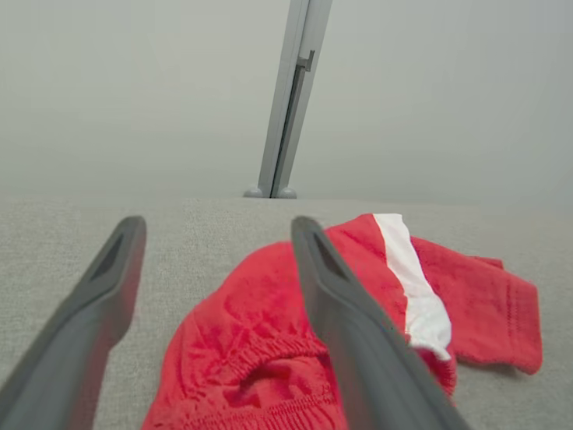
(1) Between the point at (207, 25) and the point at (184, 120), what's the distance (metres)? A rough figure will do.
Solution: 0.16
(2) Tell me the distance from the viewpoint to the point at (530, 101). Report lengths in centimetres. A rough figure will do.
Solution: 82
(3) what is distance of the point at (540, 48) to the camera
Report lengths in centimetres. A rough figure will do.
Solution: 77
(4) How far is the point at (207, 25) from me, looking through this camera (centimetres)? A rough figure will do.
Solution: 58
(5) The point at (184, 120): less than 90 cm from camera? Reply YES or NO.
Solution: YES
